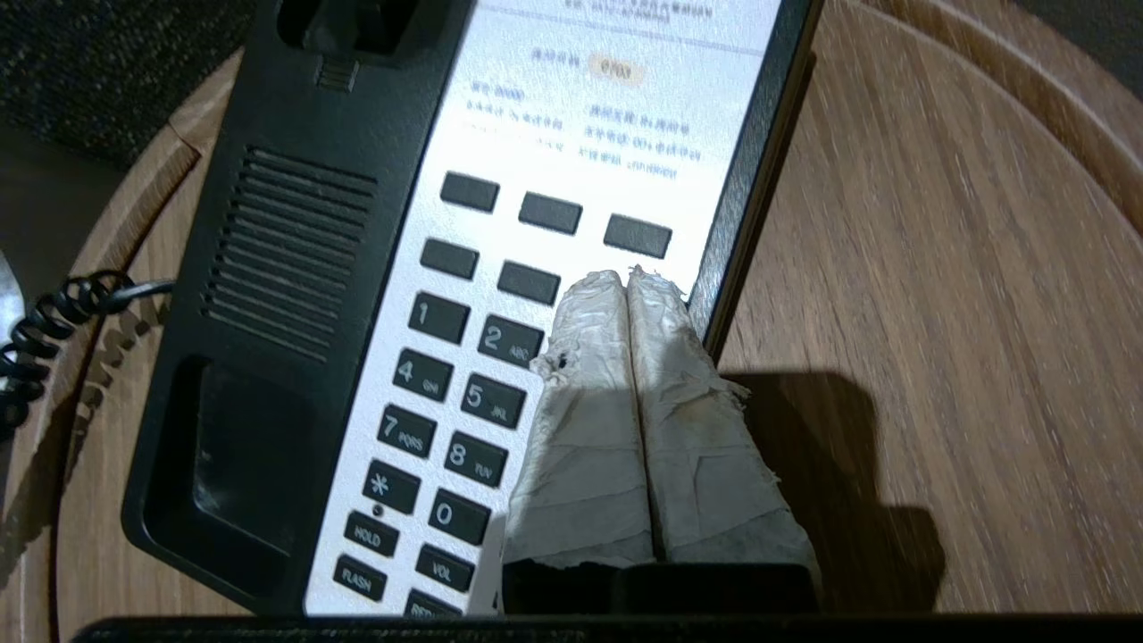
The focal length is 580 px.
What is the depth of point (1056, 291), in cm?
14.9
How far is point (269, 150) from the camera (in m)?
0.153
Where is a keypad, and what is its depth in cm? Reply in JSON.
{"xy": [494, 400], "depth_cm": 13.4}
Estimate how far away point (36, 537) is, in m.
0.205
